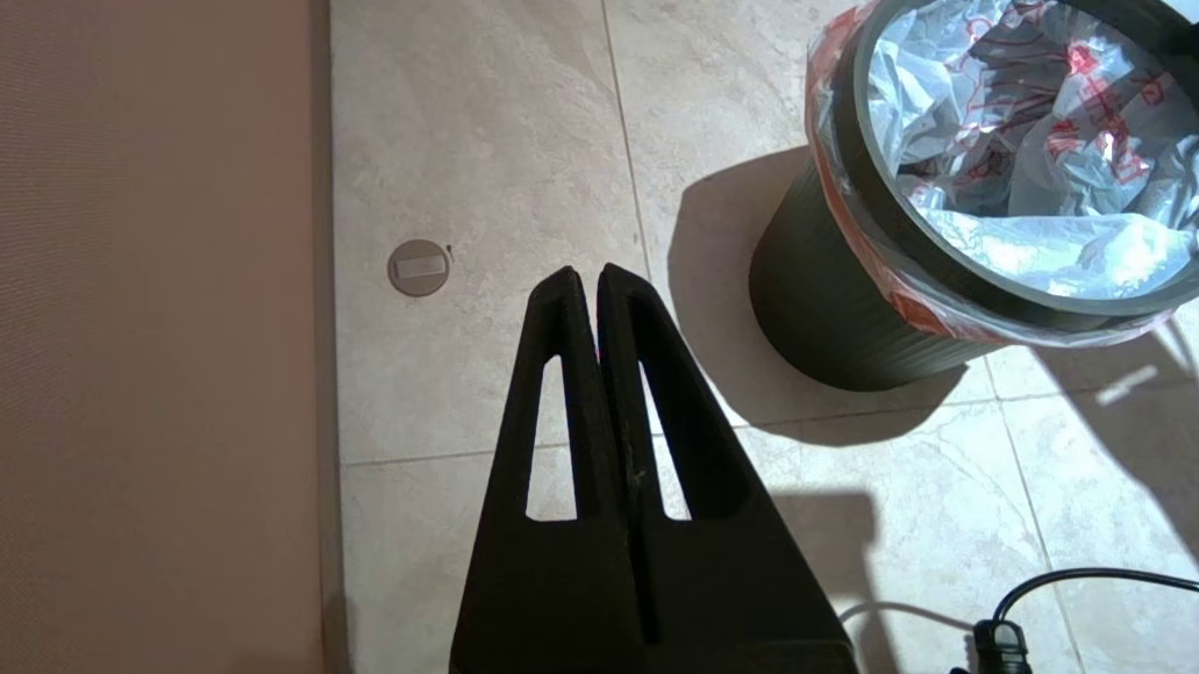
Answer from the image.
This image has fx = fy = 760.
The floor drain at (421, 262) has a width of 57 millimeters.
The camera sees the floor drain at (421, 262) at a depth of 731 millimeters.
